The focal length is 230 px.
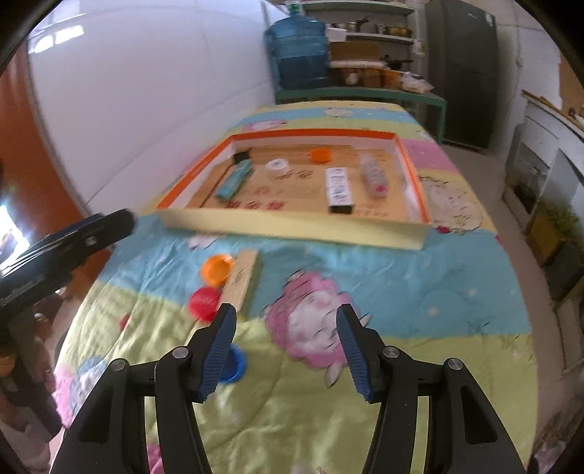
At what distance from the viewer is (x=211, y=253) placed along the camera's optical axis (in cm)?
21.9

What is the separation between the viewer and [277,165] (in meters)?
0.288

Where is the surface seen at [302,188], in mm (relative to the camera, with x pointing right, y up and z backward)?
(18, 75, -268)

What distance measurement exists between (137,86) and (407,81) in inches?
41.39

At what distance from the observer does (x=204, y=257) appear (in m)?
0.217

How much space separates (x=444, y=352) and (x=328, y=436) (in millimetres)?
100

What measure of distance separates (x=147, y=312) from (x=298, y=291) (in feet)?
0.481

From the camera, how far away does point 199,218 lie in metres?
0.228

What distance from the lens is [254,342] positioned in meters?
0.153

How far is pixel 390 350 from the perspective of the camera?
0.245 ft

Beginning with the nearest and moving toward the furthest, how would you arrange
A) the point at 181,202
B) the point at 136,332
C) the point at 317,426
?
the point at 317,426
the point at 136,332
the point at 181,202

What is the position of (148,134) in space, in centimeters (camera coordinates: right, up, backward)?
(-24.4, 20.0, -29.9)

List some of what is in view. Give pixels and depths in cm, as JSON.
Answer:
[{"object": "wooden block", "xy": [242, 275], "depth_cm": 17.6}, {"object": "blue cap", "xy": [231, 364], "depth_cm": 14.2}, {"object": "shallow orange-rimmed cardboard tray", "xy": [292, 228], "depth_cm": 20.5}, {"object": "red cap", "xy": [204, 302], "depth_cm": 16.9}, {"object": "orange cap", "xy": [217, 268], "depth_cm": 19.6}]

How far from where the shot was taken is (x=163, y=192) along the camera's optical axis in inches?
13.81

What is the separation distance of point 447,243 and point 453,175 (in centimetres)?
16.5

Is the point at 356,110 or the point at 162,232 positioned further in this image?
the point at 356,110

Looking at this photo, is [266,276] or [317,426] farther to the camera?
[266,276]

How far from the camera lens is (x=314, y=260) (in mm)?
195
